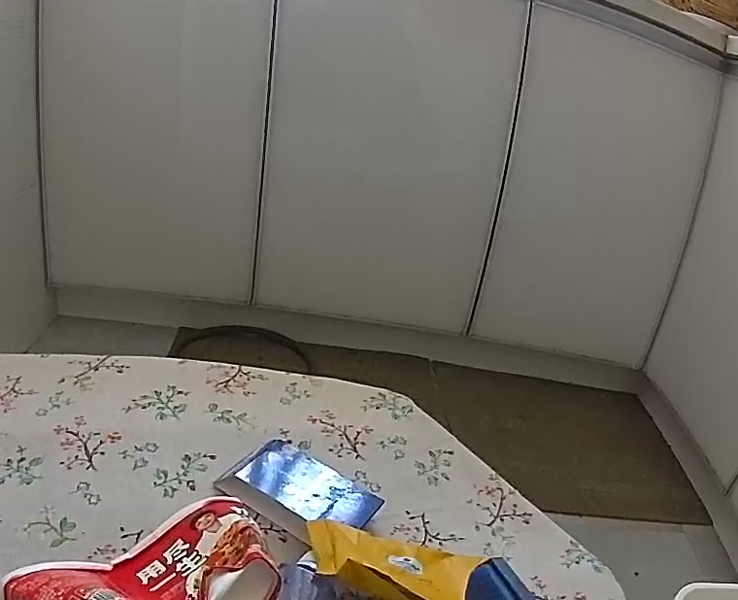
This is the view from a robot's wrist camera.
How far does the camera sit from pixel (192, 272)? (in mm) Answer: 1059 mm
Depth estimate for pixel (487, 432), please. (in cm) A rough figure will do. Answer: 101 cm
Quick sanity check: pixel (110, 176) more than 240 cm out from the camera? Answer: no
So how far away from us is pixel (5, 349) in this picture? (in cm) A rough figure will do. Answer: 89 cm
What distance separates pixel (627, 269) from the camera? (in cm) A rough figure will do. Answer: 109 cm
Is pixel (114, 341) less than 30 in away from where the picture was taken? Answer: no
